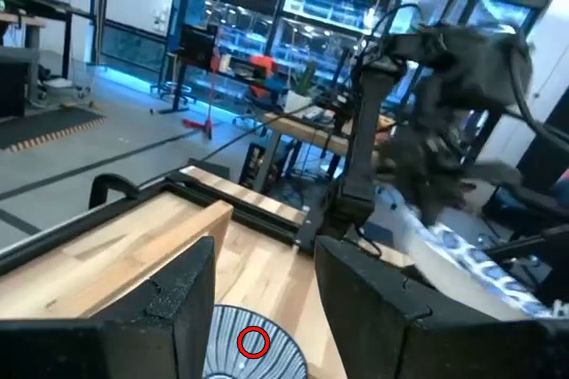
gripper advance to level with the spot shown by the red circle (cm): 15.9
